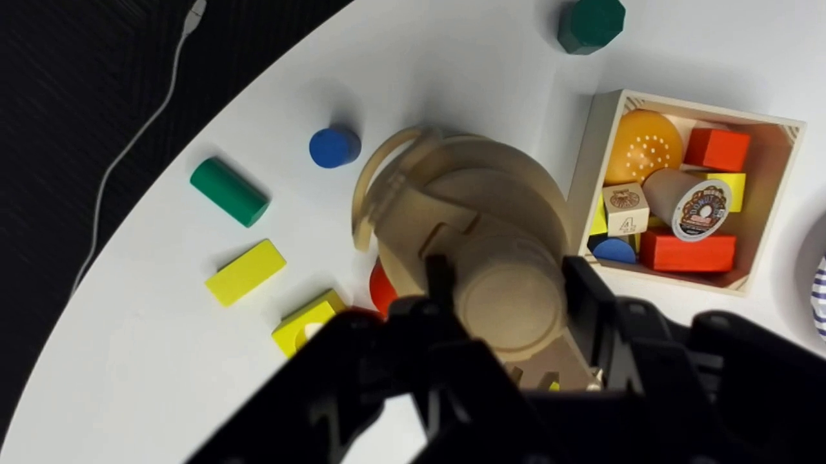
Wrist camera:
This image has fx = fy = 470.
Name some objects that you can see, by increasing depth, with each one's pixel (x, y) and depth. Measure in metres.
- green cylinder block: [586, 26], 0.340 m
- coffee pod: [694, 207], 0.340 m
- wooden box: [775, 142], 0.344 m
- wooden letter cube: [627, 210], 0.361 m
- red block: [660, 250], 0.361 m
- red block: [715, 149], 0.363 m
- yellow rectangular block: [736, 182], 0.363 m
- yellow rectangular block: [599, 223], 0.373 m
- green cylinder block: [213, 178], 0.386 m
- yellow rectangular block: [250, 270], 0.413 m

